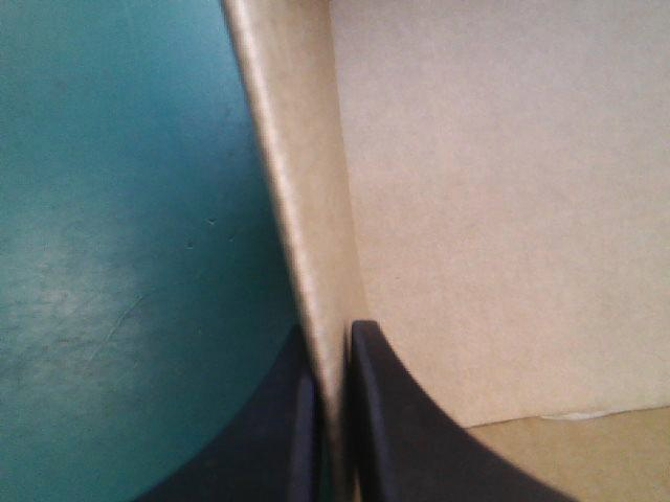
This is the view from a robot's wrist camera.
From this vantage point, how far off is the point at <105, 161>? about 0.203 m
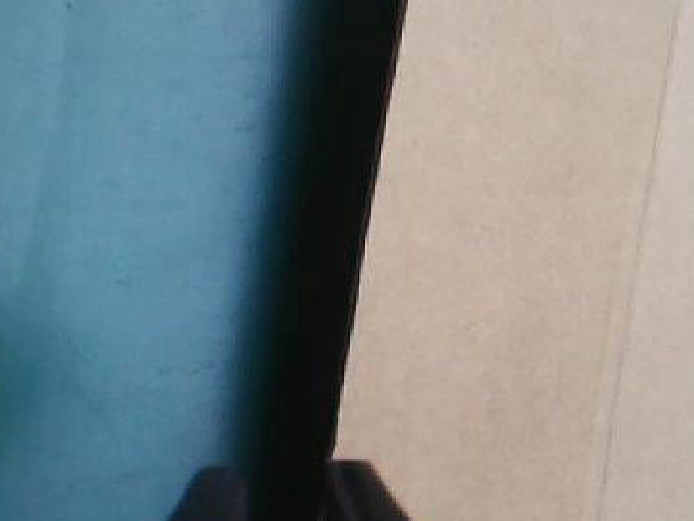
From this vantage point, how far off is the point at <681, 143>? about 0.259 m
